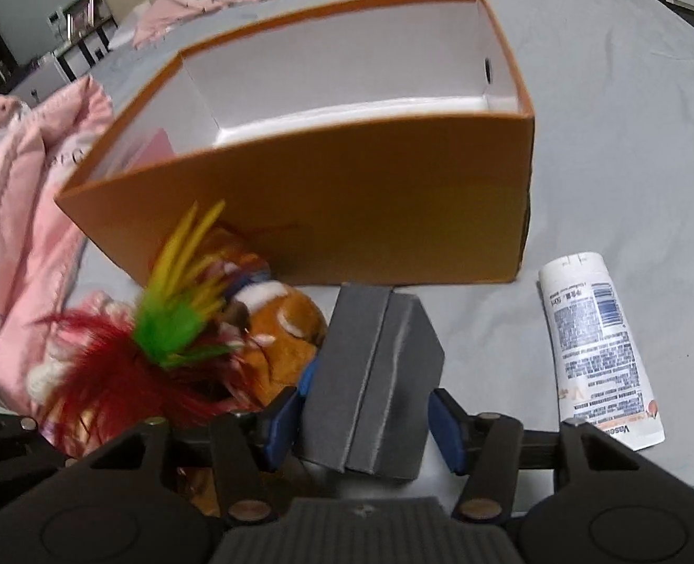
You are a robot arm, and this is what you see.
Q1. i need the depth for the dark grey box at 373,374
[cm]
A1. That's 13.0 centimeters.

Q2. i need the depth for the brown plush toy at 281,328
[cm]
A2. That's 18.1 centimeters.

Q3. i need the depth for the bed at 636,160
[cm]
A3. That's 25.5 centimeters.

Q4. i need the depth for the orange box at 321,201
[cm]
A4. That's 18.9 centimeters.

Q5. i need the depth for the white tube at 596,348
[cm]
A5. That's 17.8 centimeters.

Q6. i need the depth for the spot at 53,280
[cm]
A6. That's 33.0 centimeters.

